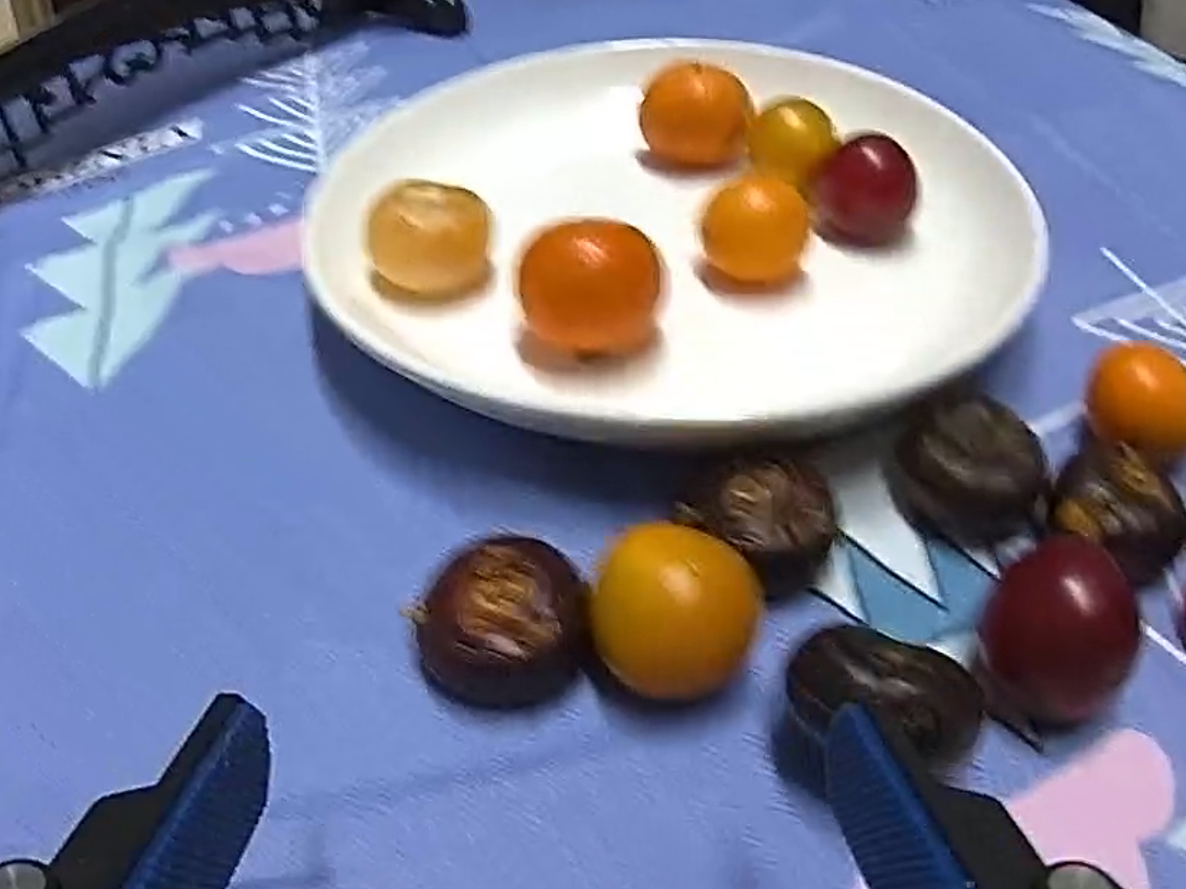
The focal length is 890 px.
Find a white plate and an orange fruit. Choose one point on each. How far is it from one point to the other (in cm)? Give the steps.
White plate: at (538, 134), depth ≈ 36.6 cm
Orange fruit: at (673, 602), depth ≈ 17.8 cm
Difference in the image plane ≈ 17.8 cm
Depth difference = 36.6 − 17.8 = 18.8 cm
Total distance = √(difference in the image plane² + depth difference²) = √(17.8² + 18.8²) = 25.9 cm
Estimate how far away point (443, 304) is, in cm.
29.0
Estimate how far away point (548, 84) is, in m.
0.37
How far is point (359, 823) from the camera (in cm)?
18.0
